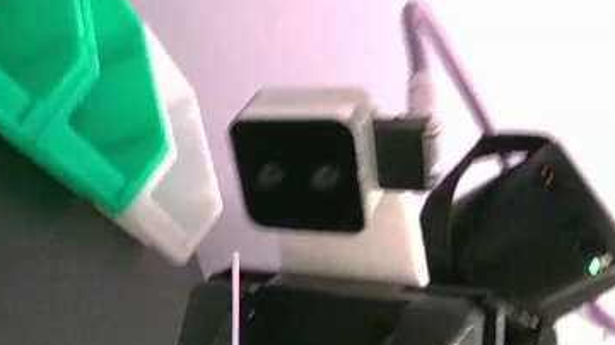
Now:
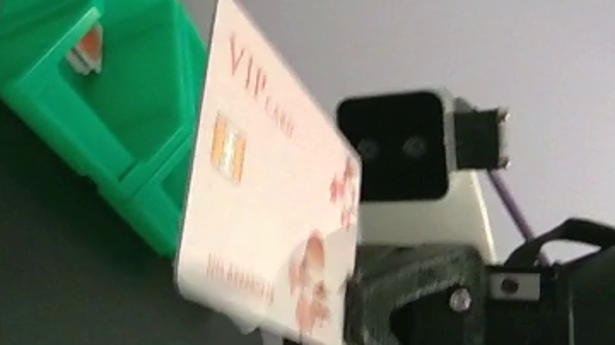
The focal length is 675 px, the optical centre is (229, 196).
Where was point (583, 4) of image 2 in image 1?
out of view
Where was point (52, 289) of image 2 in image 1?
out of view
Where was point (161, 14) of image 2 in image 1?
out of view
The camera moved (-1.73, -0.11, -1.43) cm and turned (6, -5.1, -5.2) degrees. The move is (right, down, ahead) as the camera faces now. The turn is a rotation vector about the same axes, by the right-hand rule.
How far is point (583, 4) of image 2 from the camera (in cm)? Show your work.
Same point in image 1: out of view, so can't triangulate
Estimated depth ≈ 77.8 cm
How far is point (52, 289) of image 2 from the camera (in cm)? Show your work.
Same point in image 1: out of view, so can't triangulate
Estimated depth ≈ 37.9 cm
